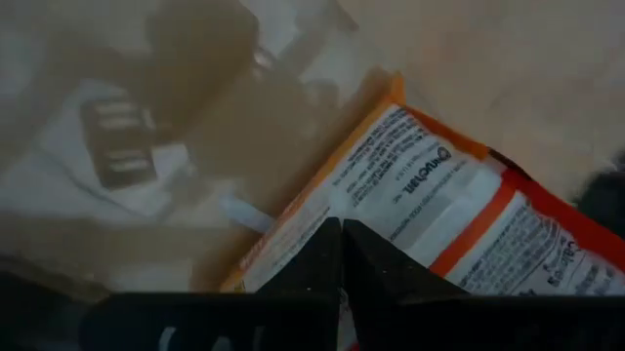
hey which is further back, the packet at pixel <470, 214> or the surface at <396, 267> The packet at pixel <470, 214>.
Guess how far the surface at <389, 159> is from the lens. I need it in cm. 11.3cm.
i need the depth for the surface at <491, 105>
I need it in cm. 16.0cm.
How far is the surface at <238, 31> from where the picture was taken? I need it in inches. 4.4in.
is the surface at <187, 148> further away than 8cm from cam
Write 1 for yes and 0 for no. 1
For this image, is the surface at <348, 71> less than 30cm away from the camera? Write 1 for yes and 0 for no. 1
